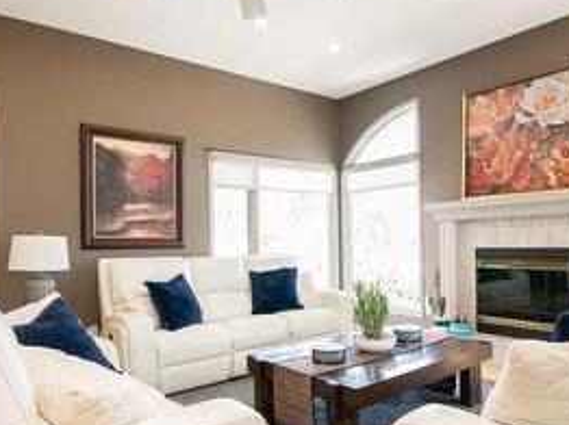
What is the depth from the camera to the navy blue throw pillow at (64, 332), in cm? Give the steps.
Edge pixels: (56, 295), (114, 371)
Physical size across the line of sight ≈ 35.8 cm
Size in the image = sqrt((114 - 56)^2 + (371 - 295)^2) = 96 px
Focal length ≈ 460 px
Depth = focal length * physical size / size in the image = 460 * 35.8 / 96 = 171.5 cm
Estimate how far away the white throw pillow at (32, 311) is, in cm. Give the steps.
Edge pixels: (6, 320), (61, 297)
Physical size across the line of sight ≈ 25.8 cm
Size in the image = sqrt((61 - 6)^2 + (320 - 297)^2) = 60 px
Depth = focal length * physical size / size in the image = 460 * 25.8 / 60 = 197.8 cm
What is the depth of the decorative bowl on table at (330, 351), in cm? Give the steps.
Edge pixels: (310, 353), (346, 353)
Physical size across the line of sight ≈ 19.7 cm
Size in the image = 346 - 310 = 36 px
Depth = focal length * physical size / size in the image = 460 * 19.7 / 36 = 251.7 cm
